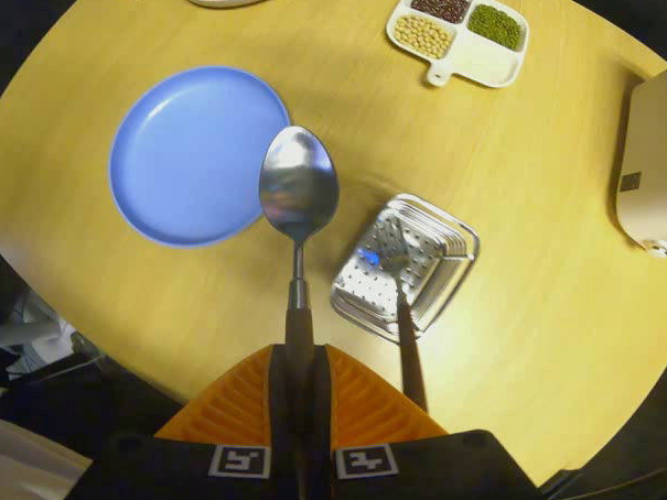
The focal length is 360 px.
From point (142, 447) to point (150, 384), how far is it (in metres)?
0.324

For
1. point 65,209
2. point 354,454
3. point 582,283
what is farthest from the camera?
point 65,209

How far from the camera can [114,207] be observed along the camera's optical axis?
340mm

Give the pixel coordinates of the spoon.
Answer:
[298,183]

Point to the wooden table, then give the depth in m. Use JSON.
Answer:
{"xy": [560, 262], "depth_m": 0.307}

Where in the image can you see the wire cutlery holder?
(404, 264)

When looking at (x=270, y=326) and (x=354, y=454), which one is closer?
(x=354, y=454)

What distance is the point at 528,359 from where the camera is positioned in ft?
0.993

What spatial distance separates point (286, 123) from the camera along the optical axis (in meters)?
0.312

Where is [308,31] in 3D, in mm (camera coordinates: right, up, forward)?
(-24, 282, 338)

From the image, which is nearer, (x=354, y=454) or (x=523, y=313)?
(x=354, y=454)

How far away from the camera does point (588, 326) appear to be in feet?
0.992

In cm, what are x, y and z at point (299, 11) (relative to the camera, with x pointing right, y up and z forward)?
(-3.5, 32.4, 34.0)

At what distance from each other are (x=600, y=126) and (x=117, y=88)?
59.5 cm

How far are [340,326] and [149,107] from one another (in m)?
0.325

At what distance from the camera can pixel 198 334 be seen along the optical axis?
0.323 metres

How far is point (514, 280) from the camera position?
0.307 m

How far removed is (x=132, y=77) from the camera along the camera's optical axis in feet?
1.142

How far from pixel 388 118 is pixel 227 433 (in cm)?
32.7

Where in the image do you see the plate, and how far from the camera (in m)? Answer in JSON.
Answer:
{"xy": [185, 152], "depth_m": 0.331}

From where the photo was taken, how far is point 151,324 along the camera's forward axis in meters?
0.328
